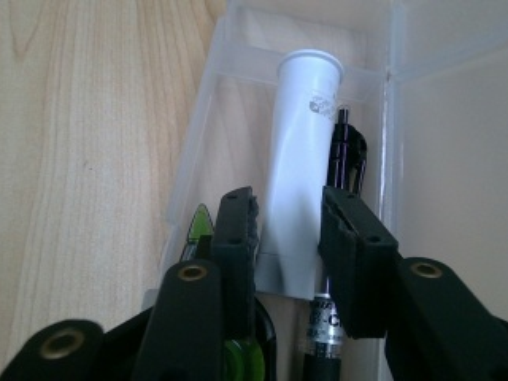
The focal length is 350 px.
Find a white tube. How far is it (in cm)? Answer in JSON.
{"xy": [311, 70], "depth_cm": 12.8}
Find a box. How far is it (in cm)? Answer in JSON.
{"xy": [467, 91], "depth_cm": 14.8}
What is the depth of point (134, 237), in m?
0.13
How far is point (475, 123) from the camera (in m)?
0.15
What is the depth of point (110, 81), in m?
0.15
